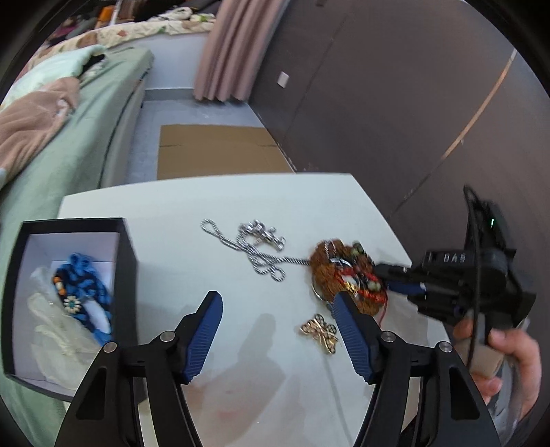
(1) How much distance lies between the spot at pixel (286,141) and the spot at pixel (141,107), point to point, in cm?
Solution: 103.9 centimeters
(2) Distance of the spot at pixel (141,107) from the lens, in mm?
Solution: 1018 millimeters
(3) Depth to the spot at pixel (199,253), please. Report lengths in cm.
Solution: 18.2 centimeters
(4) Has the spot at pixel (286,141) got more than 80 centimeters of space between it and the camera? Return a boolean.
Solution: true
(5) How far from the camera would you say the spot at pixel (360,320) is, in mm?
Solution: 80 millimeters
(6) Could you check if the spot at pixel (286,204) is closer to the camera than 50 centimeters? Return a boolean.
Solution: true
